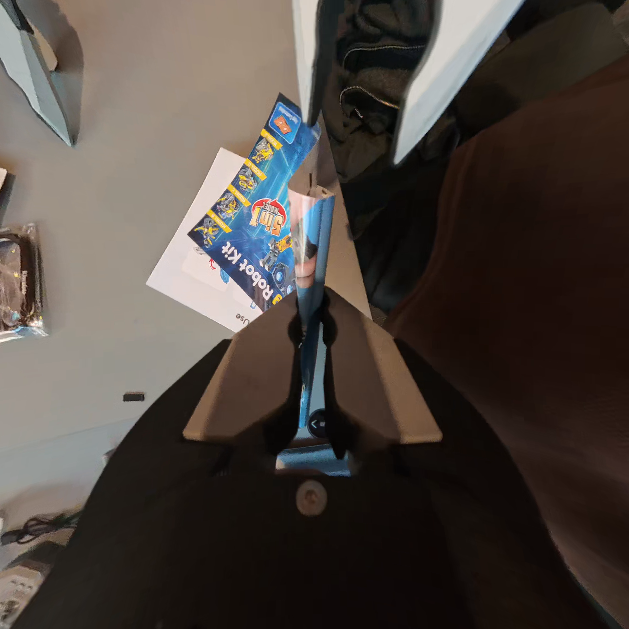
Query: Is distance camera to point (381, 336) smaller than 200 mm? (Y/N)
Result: Y
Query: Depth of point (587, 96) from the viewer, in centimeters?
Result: Its depth is about 13.2 cm.
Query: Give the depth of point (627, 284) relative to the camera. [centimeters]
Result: The depth is 11.4 cm.
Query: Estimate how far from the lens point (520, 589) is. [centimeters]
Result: Its depth is about 4.0 cm.
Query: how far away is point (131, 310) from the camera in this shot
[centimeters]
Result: It's roughly 21.6 cm from the lens.
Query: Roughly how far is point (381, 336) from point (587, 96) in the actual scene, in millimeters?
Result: Roughly 165 mm.
